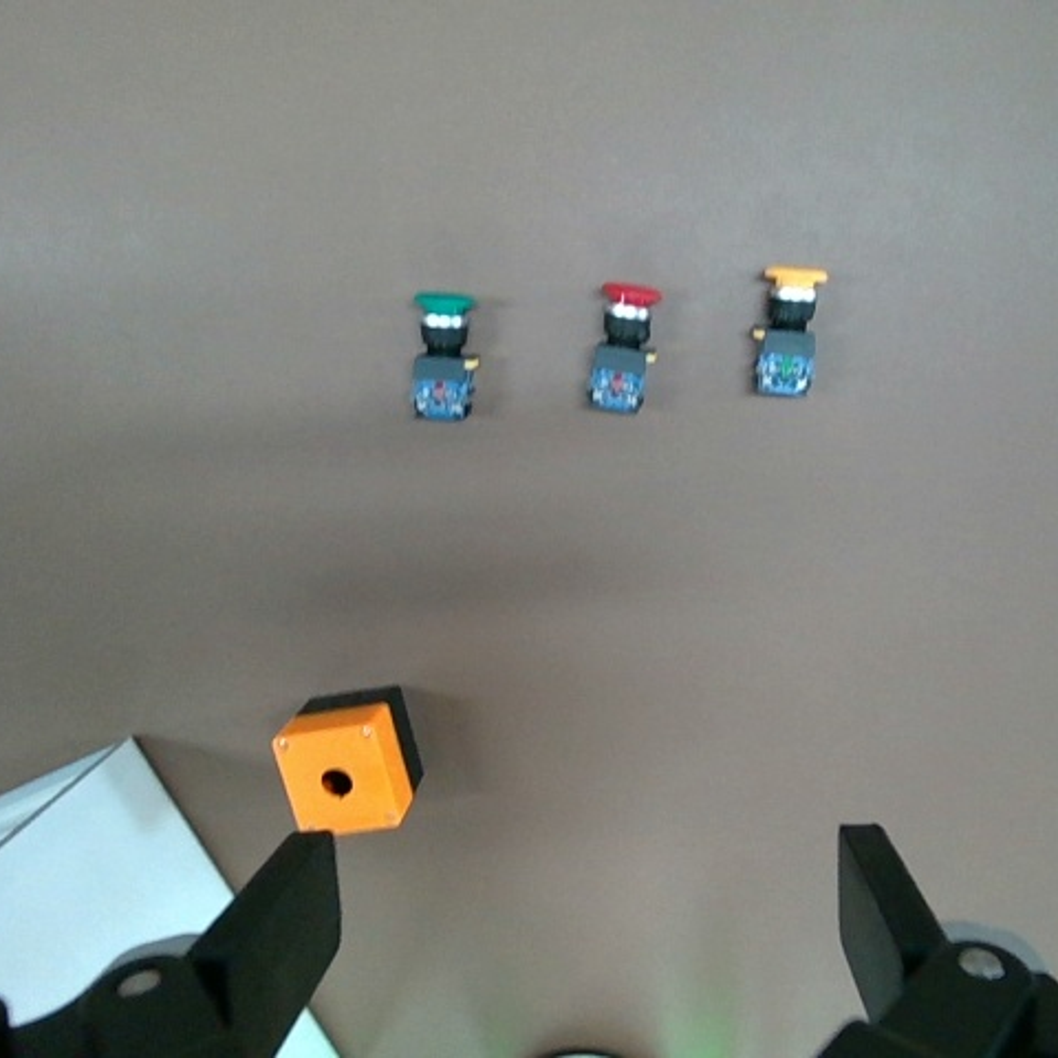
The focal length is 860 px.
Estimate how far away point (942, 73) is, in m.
0.511
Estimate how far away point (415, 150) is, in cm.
52.9
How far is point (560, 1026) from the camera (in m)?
0.701
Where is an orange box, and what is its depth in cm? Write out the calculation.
Position in the image: (347, 754)
Endpoints: (330, 696), (367, 830)
Apparent size = sqrt((367 - 330)^2 + (830 - 696)^2) = 139 px
Real size ≈ 9.9 cm
Depth = focal length * real size / apparent size = 860 * 9.9 / 139 = 61.3 cm
